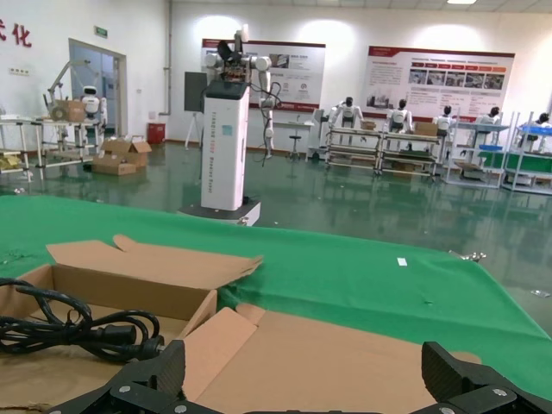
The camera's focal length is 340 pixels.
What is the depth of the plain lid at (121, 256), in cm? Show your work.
True size: about 32.4 cm
Edges: (49, 245), (246, 275)
Size in the image = sqrt((246 - 49)^2 + (275 - 245)^2) = 199 px
Distance from the camera = focal length * true size / size in the image = 340 * 32.4 / 199 = 55.4 cm
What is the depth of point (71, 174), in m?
4.507
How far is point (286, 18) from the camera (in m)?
6.251
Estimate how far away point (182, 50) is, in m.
6.728
